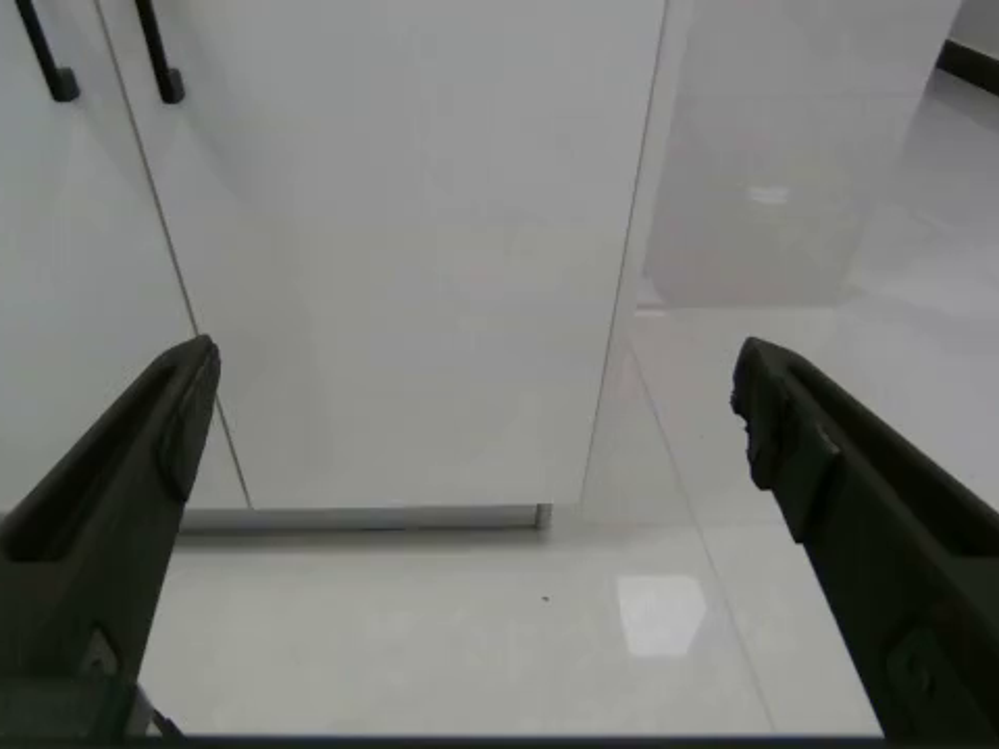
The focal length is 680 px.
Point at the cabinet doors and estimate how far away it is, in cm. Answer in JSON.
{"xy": [394, 229], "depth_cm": 56.2}
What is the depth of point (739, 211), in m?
1.205
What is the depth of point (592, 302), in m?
0.600
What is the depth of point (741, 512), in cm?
86.2
